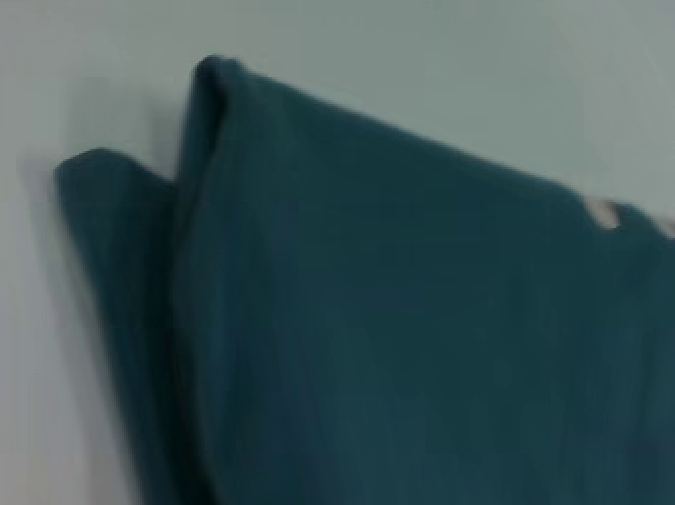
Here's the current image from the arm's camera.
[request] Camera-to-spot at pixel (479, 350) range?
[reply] Around 36.8cm
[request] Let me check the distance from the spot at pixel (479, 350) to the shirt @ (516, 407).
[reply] Around 2.1cm
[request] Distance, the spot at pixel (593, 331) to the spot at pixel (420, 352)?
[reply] Around 9.0cm
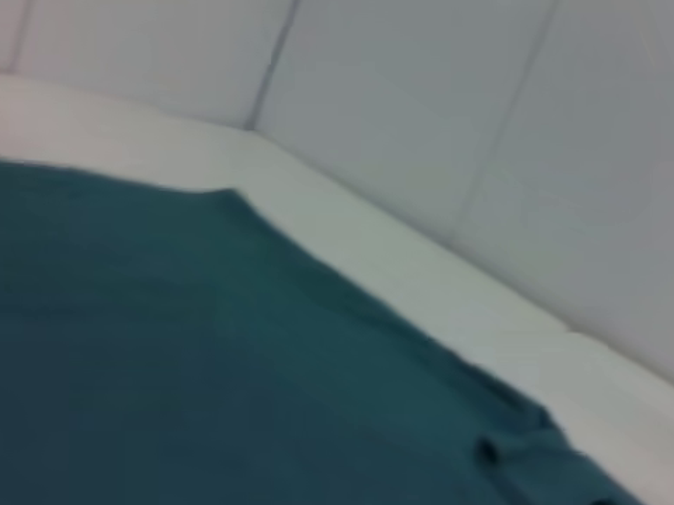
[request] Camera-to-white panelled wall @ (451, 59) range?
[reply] Around 107.5cm
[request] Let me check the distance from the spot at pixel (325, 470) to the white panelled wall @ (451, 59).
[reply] Around 74.4cm
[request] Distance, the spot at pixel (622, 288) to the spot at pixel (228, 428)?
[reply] Around 61.2cm
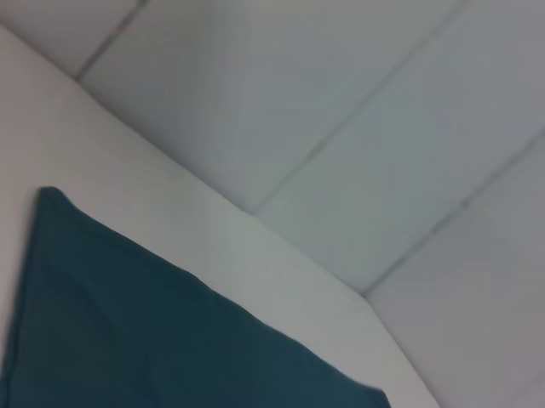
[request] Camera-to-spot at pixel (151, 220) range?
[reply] Around 61.0cm
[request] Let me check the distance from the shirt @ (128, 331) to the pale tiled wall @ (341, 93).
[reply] Around 66.1cm
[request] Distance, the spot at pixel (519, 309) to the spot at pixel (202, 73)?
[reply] Around 70.5cm
